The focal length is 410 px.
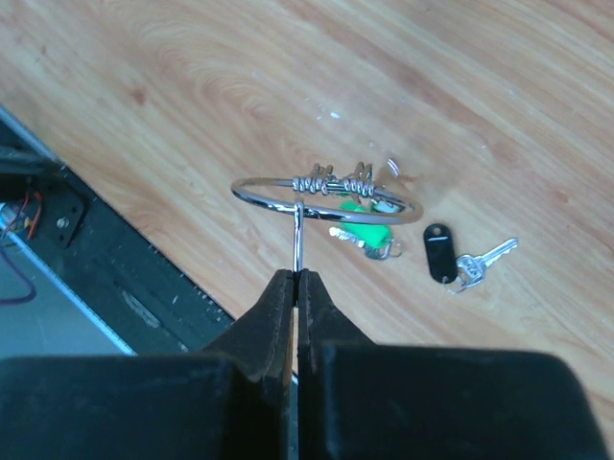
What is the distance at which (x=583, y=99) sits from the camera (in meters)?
0.28

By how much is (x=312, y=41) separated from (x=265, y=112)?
6.9 centimetres

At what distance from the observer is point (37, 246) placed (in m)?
0.47

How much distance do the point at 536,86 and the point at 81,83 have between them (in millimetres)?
414

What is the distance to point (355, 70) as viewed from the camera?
12.68 inches

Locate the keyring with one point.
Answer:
[324, 196]

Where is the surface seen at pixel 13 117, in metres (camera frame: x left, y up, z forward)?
(0.334, 0.128, 0.454)

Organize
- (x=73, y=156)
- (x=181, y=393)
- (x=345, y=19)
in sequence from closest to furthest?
(x=181, y=393)
(x=345, y=19)
(x=73, y=156)

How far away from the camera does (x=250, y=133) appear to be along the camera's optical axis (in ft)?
1.18

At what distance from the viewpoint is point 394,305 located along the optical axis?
347 millimetres

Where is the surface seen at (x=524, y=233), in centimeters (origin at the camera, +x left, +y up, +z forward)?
(-15.9, -0.2, 30.5)

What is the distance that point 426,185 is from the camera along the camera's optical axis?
32.1cm

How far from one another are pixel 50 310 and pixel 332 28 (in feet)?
1.47

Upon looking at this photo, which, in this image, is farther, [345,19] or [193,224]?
[193,224]

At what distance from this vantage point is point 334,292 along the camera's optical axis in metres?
0.36

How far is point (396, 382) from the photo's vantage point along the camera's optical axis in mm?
32

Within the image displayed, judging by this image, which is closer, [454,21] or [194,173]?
[454,21]

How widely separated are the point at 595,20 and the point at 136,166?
1.283 feet
